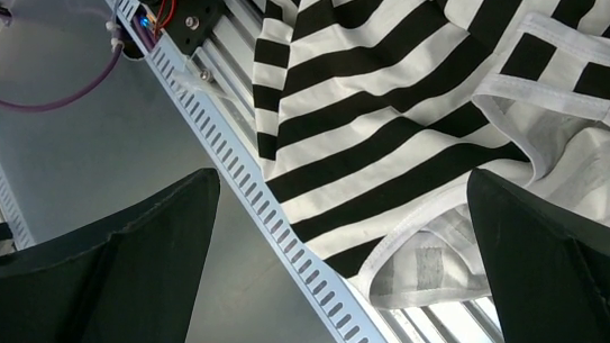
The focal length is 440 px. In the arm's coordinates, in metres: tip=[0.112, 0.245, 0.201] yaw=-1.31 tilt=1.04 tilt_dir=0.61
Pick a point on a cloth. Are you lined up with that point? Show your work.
Cloth: pixel (451, 42)
Spot straight below the gripper: (465, 166)
Gap right in the image ~ -0.005 m
Gap up in the image ~ 0.079 m
Image right, in the arm's axes = (cos(yaw), sin(yaw)) = (cos(-1.31), sin(-1.31)) = (0.258, -0.966)
Image up, in the arm's axes = (-sin(yaw), cos(yaw)) = (0.966, 0.258)
Move = gap right * image right + gap up * image up = -0.005 * (0.258, -0.966) + 0.079 * (0.966, 0.258) = (0.075, 0.025) m
Target = tip + move = (0.112, 0.245) + (0.075, 0.025) = (0.187, 0.270) m
Length of the move = sqrt(0.075**2 + 0.025**2) = 0.079 m
Lined up (within 0.02 m)? 0.079 >= 0.02, so no
